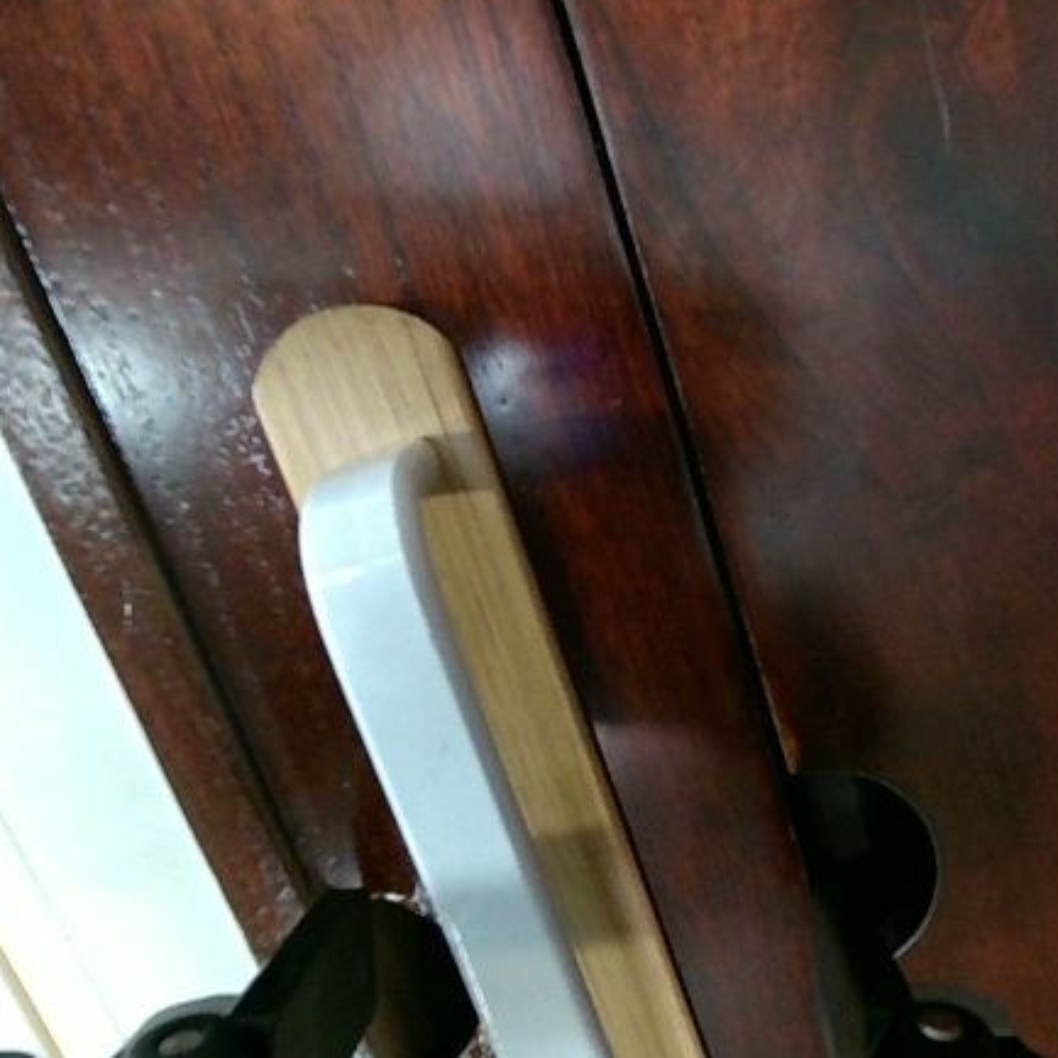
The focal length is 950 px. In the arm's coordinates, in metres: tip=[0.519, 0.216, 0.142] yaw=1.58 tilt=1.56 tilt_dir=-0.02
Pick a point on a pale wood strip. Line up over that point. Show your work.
Pale wood strip: pixel (524, 700)
Where the gripper would land: (582, 869)
Gap right in the image ~ -0.035 m
Gap up in the image ~ 0.016 m
Image right, in the arm's axes = (cos(yaw), sin(yaw)) = (cos(1.58), sin(1.58)) = (-0.009, 1.000)
Image up, in the arm's axes = (-sin(yaw), cos(yaw)) = (-1.000, -0.009)
Move = gap right * image right + gap up * image up = -0.035 * (-0.009, 1.000) + 0.016 * (-1.000, -0.009) = (-0.016, -0.035) m
Target = tip + move = (0.519, 0.216) + (-0.016, -0.035) = (0.503, 0.181) m
Length of the move = sqrt((-0.016)**2 + (-0.035)**2) = 0.038 m
Lined up before the move (within 0.02 m)? 0.038 >= 0.02, so no
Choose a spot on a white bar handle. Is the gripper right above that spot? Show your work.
White bar handle: pixel (450, 800)
Where the gripper would land: (582, 869)
Gap right in the image ~ -0.032 m
Gap up in the image ~ 0.041 m
Image right, in the arm's axes = (cos(yaw), sin(yaw)) = (cos(1.58), sin(1.58)) = (-0.009, 1.000)
Image up, in the arm's axes = (-sin(yaw), cos(yaw)) = (-1.000, -0.009)
Move = gap right * image right + gap up * image up = -0.032 * (-0.009, 1.000) + 0.041 * (-1.000, -0.009) = (-0.041, -0.032) m
Target = tip + move = (0.519, 0.216) + (-0.041, -0.032) = (0.478, 0.184) m
Length of the move = sqrt((-0.041)**2 + (-0.032)**2) = 0.052 m
Lined up (within 0.02 m)? 0.052 >= 0.02, so no
